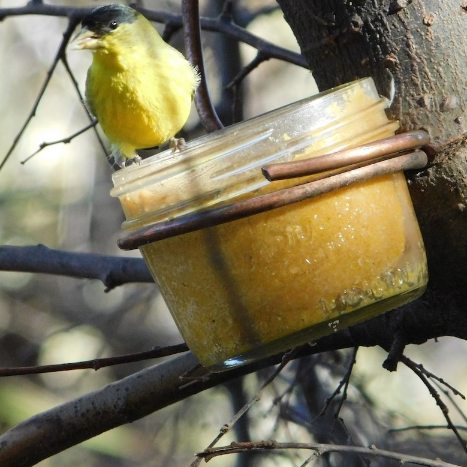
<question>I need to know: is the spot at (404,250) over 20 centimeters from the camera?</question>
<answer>Yes</answer>
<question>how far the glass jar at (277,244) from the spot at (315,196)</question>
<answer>Best guess: 1.8 centimeters.</answer>
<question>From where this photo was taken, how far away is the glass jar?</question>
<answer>35.0 centimeters or so.</answer>
